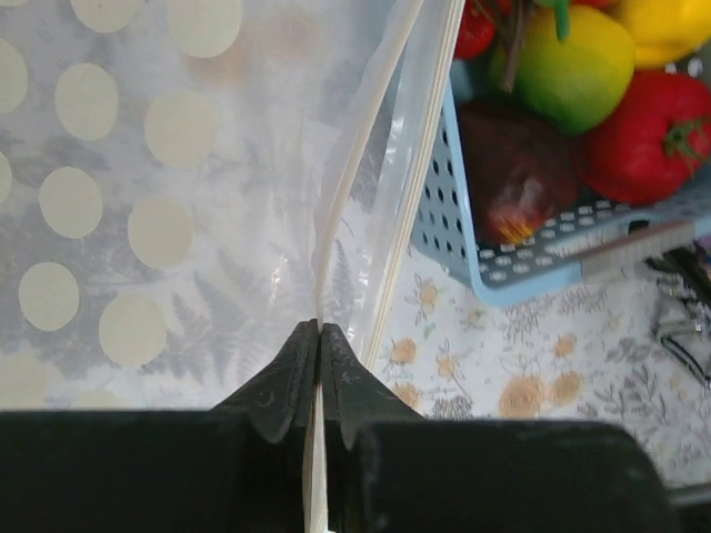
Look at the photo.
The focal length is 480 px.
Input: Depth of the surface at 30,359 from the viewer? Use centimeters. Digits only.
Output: 25.6
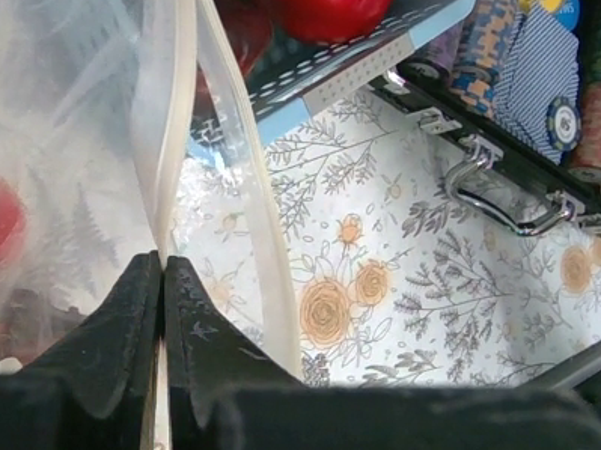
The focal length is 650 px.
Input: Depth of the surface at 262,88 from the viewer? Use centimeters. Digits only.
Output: 35.2
